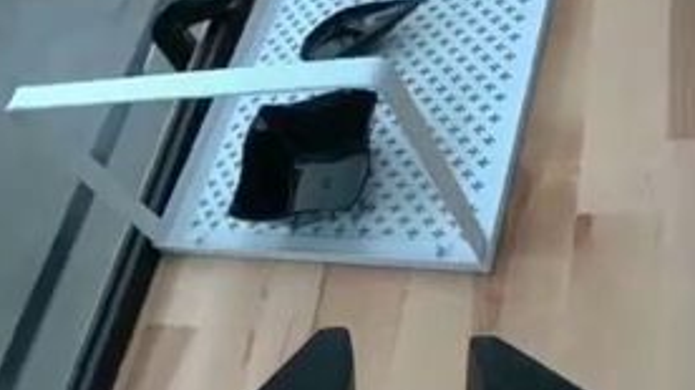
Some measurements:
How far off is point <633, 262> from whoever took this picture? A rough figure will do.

That's 40 cm.

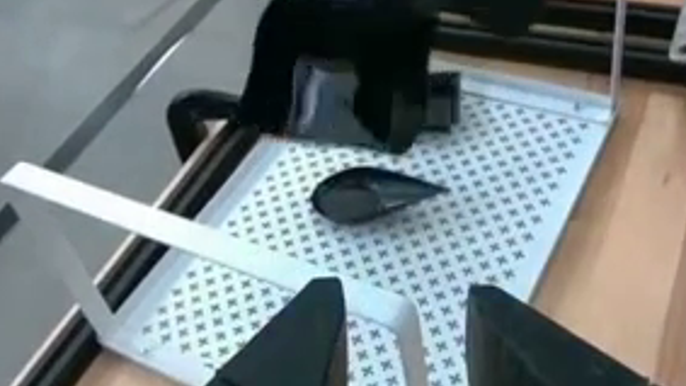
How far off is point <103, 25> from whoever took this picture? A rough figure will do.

That's 247 cm.

